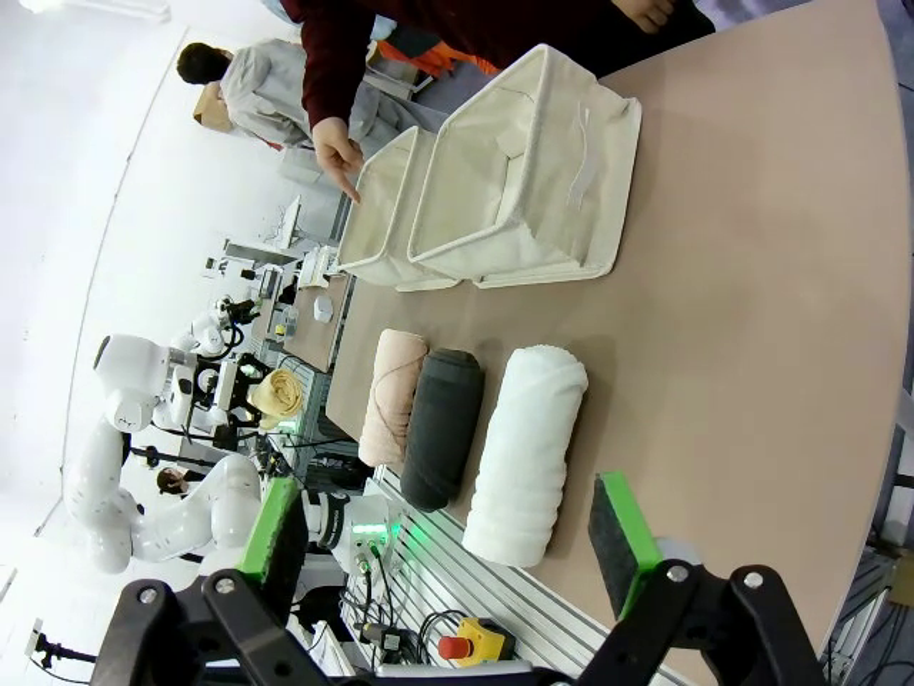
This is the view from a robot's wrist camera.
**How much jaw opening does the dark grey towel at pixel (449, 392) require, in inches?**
3 in or so.

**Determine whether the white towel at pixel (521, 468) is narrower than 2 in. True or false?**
False

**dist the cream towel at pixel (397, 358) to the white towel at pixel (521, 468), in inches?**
Looks like 15 in.

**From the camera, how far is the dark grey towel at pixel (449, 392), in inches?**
The depth is 25 in.

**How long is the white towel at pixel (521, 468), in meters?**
Approximately 0.21 m.

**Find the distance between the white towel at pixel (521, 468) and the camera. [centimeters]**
Roughly 47 cm.

